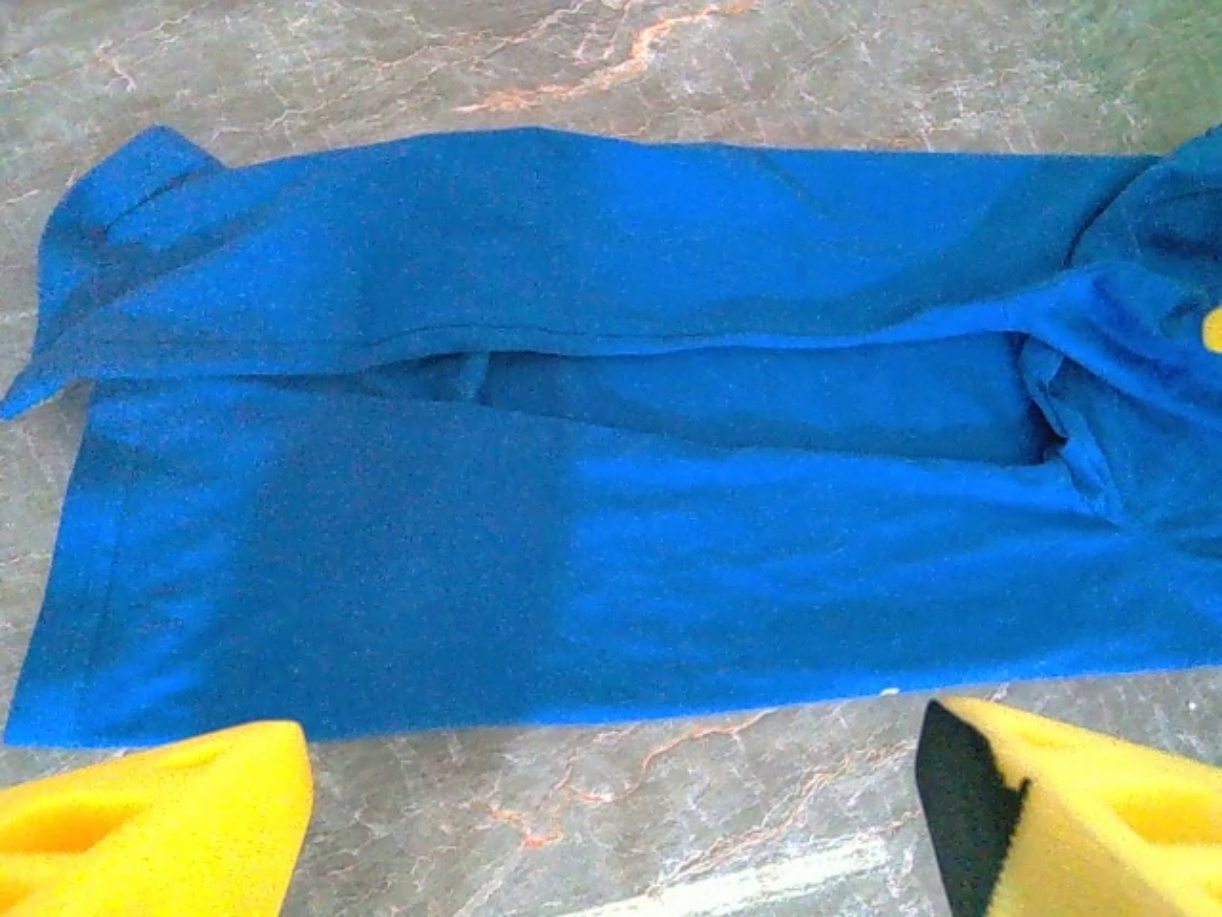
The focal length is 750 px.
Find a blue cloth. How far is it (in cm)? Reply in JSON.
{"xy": [493, 425], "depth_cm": 28.7}
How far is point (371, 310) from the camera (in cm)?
28.0
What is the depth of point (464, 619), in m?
0.272
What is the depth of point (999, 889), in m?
0.074
